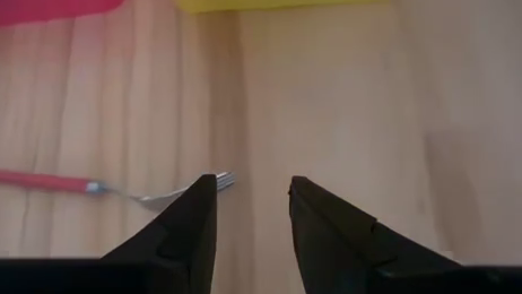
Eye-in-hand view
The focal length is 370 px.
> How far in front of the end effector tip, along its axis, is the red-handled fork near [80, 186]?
126 millimetres
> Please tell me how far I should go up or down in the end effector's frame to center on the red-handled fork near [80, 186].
down: 65 millimetres
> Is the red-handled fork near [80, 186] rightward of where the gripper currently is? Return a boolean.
false
